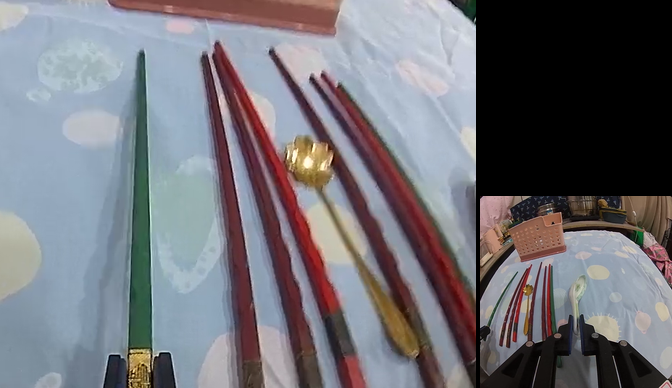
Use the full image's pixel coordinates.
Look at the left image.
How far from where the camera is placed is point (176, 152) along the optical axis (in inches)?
8.36

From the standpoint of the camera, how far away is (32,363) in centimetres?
12.9

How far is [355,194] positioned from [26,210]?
15.6 cm

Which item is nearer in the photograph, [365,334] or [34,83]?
[365,334]

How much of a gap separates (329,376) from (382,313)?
1.57 inches

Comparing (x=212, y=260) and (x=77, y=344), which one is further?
(x=212, y=260)

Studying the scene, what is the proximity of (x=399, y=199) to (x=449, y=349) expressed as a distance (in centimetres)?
8.3

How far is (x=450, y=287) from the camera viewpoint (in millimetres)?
200

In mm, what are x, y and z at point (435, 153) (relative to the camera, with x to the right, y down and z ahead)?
(131, -29, 273)

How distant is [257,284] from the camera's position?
0.175 m

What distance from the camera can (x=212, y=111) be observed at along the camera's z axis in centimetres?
23.8

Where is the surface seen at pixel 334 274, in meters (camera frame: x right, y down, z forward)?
(0.043, 0.033, 0.189)

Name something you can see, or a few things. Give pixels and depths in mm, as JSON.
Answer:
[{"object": "green chopstick", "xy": [137, 214], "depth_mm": 165}]

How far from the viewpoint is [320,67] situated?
1.001 ft

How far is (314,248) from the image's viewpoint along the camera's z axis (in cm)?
19.1

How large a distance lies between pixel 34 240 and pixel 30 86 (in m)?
0.104

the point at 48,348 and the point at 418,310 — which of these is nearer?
the point at 48,348

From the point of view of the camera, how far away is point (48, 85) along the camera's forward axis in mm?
226
